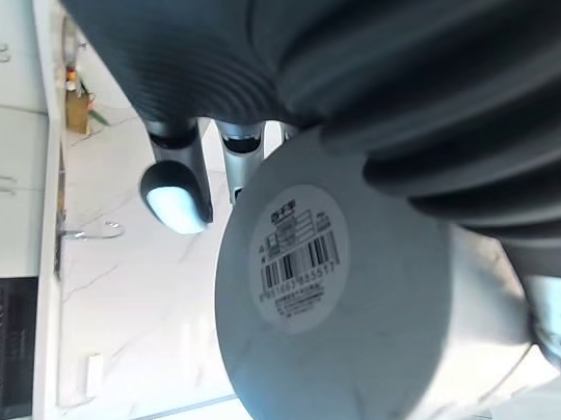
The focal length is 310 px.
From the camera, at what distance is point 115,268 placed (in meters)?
1.164

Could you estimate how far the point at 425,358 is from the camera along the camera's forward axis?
0.198ft

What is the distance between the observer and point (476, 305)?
61mm

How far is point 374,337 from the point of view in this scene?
0.068m

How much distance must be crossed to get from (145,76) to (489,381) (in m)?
0.107

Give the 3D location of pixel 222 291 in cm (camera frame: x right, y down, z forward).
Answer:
(-2.0, 3.0, 11.4)

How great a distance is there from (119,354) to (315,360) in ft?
4.171

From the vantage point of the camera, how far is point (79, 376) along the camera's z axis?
1.061 metres

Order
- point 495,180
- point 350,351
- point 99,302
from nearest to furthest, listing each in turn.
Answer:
point 495,180 → point 350,351 → point 99,302

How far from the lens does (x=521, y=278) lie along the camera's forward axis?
0.220 ft

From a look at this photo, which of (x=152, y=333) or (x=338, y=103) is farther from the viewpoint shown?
(x=152, y=333)

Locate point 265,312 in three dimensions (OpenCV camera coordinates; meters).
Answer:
(-0.004, 0.031, 0.095)

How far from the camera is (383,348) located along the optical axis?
0.066 metres

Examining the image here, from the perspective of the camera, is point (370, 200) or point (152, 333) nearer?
point (370, 200)

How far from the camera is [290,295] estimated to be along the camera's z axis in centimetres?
8.8

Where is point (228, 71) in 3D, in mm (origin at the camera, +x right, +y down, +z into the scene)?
(-11, -30, 69)

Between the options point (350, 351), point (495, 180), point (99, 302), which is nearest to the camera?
point (495, 180)

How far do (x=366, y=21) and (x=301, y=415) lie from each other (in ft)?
0.289

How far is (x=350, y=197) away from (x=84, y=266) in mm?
1259

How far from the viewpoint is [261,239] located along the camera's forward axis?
0.335 feet

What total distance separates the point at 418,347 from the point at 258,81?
6.6 cm

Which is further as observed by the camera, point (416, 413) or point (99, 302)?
point (99, 302)
